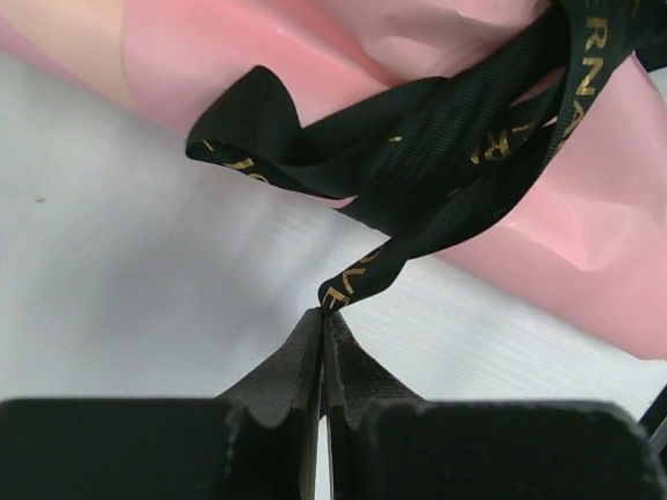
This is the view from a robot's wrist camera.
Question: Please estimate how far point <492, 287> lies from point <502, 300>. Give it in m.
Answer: about 0.009m

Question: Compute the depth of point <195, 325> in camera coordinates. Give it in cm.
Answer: about 19.1cm

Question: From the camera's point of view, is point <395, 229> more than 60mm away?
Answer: yes

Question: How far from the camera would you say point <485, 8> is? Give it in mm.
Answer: about 112mm

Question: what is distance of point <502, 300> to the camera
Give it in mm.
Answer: about 207mm

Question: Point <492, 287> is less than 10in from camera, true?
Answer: yes

